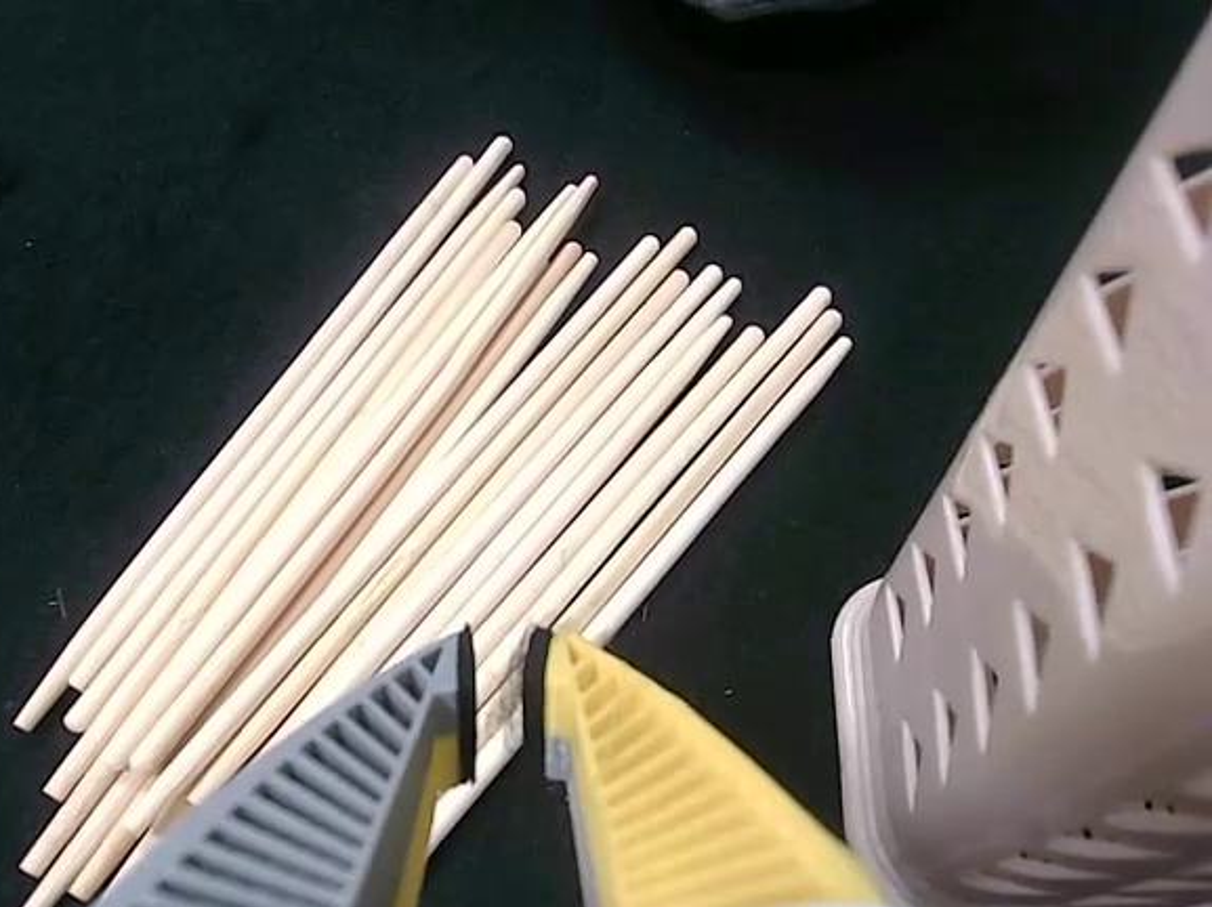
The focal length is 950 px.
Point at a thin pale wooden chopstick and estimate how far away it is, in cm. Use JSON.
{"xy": [47, 691], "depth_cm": 20.5}
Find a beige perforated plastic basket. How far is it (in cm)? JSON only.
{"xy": [1024, 670], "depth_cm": 12.0}
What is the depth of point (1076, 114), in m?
0.298
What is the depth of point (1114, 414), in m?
0.105
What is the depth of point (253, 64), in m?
0.326
